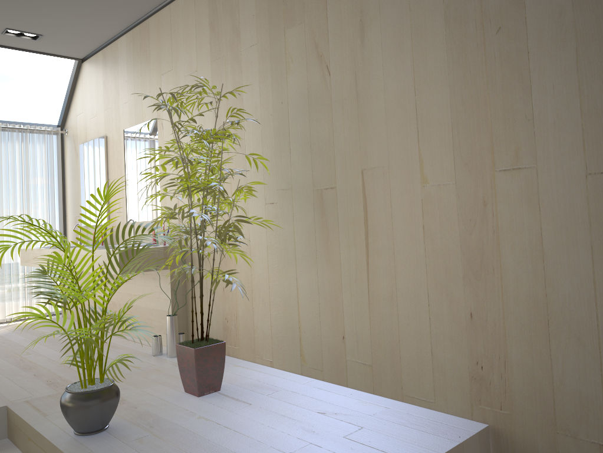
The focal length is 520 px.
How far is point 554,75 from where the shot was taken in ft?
6.59

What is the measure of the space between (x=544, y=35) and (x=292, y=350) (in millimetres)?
2164

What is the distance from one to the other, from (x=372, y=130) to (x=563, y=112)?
37.2 inches

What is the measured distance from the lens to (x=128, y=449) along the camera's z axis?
2234 mm

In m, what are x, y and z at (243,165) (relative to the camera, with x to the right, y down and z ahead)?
(-0.39, -0.41, 3.49)

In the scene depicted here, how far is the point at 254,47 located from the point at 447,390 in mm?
2341

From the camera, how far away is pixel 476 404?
2.34m

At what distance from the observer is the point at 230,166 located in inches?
142

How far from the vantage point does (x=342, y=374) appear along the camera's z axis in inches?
115

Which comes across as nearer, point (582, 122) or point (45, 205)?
point (582, 122)

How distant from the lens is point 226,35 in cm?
358

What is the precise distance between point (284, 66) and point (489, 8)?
1.32m

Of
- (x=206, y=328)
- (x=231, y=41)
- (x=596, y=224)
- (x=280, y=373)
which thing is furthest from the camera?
(x=206, y=328)

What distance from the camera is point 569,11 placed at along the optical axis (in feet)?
6.41

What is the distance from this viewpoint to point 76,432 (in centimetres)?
241

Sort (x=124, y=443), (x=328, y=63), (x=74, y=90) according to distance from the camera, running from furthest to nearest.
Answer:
(x=74, y=90) > (x=328, y=63) > (x=124, y=443)

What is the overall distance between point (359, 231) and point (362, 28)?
42.1 inches

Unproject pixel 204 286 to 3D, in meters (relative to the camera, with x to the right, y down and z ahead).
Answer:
(-0.72, 0.45, 3.90)

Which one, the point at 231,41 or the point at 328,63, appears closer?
the point at 328,63

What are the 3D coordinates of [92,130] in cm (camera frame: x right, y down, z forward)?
(-216, -99, 534)

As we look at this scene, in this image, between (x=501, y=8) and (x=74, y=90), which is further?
(x=74, y=90)

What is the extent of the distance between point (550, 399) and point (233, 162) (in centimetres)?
235

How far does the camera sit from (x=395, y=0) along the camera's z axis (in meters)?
2.53
